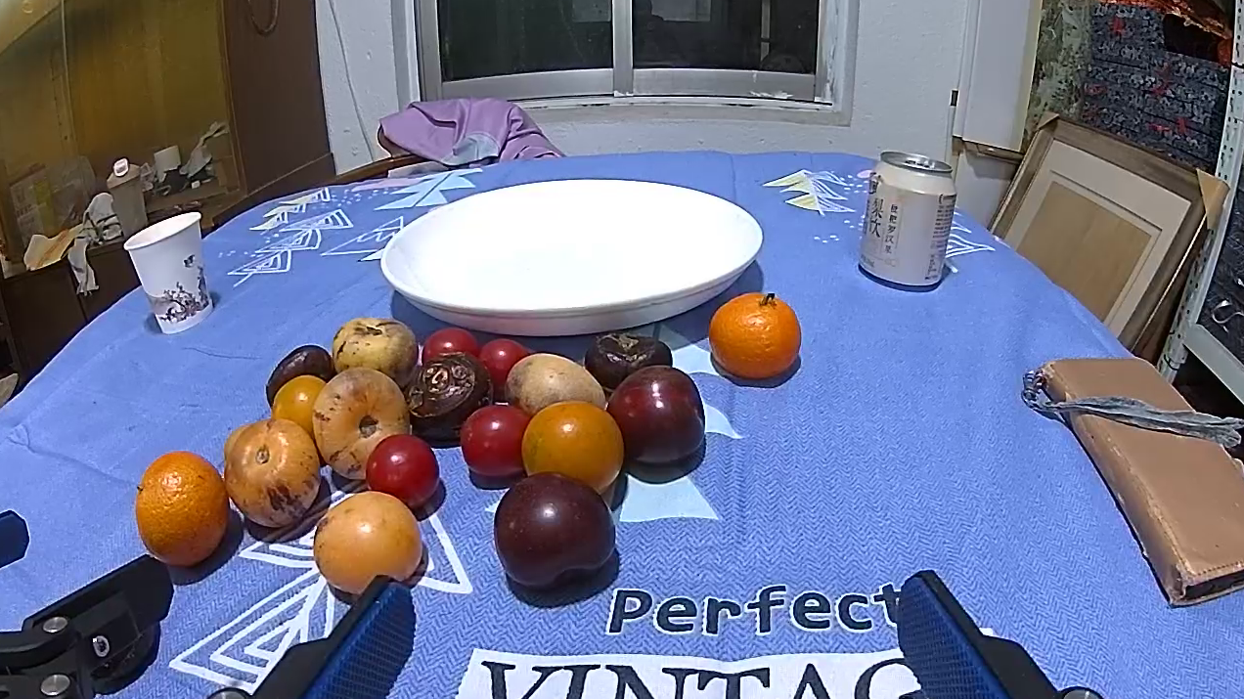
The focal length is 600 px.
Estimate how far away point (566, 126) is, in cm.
139.8
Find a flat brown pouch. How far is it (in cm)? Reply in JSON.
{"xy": [1164, 467], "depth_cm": 20.7}
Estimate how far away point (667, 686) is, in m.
0.161
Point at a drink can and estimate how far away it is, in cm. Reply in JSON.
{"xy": [907, 220], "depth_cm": 37.0}
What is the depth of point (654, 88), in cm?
142.0
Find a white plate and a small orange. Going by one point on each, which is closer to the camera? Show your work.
White plate: at (572, 252), depth ≈ 42.8 cm
Small orange: at (755, 335), depth ≈ 28.4 cm
Depths: 28.4 < 42.8
Closer to the camera: small orange
